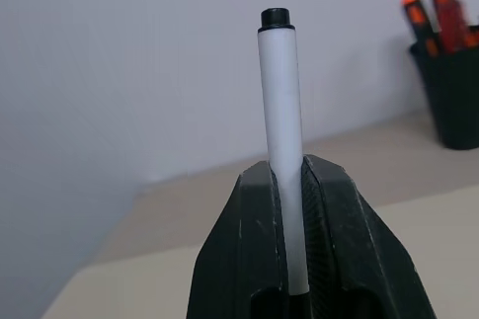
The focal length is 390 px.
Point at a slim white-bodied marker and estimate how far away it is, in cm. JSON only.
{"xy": [280, 124], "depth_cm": 9.9}
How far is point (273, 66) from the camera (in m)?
0.10
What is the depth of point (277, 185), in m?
0.09
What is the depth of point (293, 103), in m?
0.10
